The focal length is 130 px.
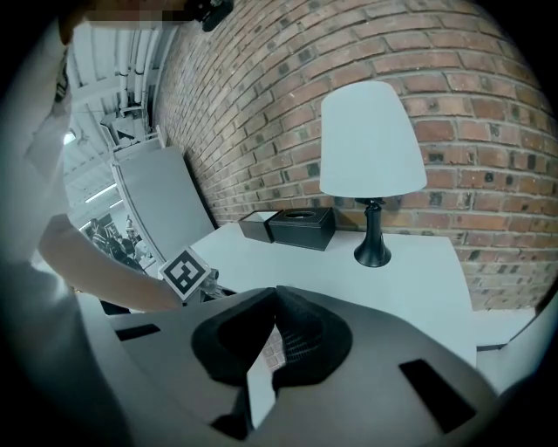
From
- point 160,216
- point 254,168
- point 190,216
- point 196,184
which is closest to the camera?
point 254,168

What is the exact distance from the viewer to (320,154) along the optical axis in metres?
0.37

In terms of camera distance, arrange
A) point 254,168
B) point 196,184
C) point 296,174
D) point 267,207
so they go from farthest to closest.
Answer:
point 196,184 > point 267,207 > point 254,168 > point 296,174

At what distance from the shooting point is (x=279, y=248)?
478 mm

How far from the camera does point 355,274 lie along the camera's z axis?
0.903 ft

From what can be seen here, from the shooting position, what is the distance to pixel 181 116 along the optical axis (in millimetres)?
728

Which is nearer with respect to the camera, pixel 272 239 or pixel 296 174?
pixel 296 174

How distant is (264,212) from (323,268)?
402mm

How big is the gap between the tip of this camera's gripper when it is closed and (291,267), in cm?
28.1

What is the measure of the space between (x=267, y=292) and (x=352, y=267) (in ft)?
0.94

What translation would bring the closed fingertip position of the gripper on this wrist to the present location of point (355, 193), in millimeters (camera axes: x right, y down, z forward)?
(119, -94, 70)

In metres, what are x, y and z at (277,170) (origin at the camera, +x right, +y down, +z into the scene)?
(-0.006, -0.198, 0.498)

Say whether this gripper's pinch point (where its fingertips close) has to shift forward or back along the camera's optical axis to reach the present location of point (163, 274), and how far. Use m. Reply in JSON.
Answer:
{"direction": "forward", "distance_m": 0.046}

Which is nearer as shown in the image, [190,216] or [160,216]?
[160,216]

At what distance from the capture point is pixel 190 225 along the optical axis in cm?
94.7

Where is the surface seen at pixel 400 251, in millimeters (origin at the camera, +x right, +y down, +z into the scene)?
(322, 80, 272)

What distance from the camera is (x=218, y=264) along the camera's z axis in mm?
502

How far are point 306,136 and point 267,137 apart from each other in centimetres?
16.2

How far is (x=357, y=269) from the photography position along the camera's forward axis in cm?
28.5

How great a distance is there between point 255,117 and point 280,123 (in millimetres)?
120

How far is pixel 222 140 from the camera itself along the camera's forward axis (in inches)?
23.46

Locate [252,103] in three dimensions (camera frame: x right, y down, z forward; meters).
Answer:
(-0.103, -0.450, 0.400)

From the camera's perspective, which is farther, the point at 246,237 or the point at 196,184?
the point at 196,184

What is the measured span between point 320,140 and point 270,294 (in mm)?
412

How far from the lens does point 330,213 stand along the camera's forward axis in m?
0.41

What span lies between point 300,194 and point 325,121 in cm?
30.5

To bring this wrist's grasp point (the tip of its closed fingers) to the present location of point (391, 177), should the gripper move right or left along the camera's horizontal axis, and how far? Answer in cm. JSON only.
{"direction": "right", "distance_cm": 15.9}
